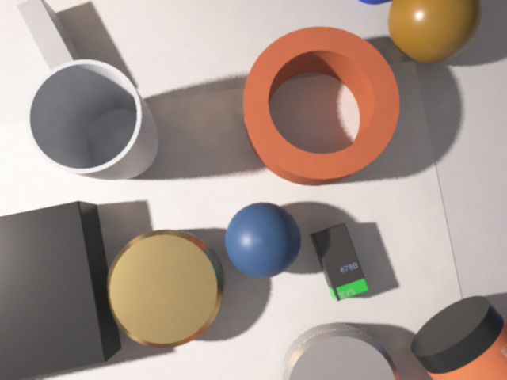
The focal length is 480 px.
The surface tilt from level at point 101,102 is 83°.
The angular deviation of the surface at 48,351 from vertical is 90°.
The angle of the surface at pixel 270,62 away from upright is 90°.
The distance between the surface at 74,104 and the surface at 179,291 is 156 mm.
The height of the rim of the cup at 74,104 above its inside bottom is 86 mm.
